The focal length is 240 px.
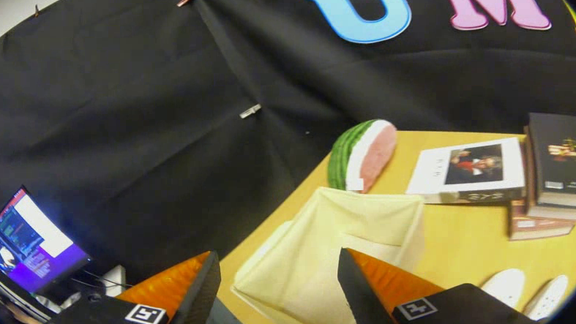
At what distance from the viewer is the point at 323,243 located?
428 mm

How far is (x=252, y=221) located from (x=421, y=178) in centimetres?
80.3

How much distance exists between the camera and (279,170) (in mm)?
1229

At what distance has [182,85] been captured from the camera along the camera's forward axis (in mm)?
939

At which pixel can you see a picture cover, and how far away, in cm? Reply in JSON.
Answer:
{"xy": [472, 171], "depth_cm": 40.3}

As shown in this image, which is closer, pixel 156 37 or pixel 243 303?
pixel 243 303

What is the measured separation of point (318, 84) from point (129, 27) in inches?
36.95

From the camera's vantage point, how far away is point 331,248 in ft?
1.46

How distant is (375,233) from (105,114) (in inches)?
39.79

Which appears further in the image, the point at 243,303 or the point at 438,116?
the point at 438,116

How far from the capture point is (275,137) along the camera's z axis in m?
1.19

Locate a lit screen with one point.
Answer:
[31, 243]

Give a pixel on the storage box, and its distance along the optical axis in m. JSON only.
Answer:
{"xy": [316, 259], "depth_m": 0.421}

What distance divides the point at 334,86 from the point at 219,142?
1.851 ft

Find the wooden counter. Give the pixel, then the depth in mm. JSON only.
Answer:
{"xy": [467, 243], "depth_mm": 330}

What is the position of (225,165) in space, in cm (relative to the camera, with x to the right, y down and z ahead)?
(-27.6, 1.9, 104.3)

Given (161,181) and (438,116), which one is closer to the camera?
(438,116)

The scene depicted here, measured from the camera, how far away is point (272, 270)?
0.35 meters

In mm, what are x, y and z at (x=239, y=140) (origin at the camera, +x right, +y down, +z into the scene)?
(-225, -117, 1099)

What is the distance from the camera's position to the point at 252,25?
878 mm

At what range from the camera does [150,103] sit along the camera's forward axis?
2.804ft

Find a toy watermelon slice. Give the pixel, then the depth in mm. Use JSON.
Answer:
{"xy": [361, 153], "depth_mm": 567}
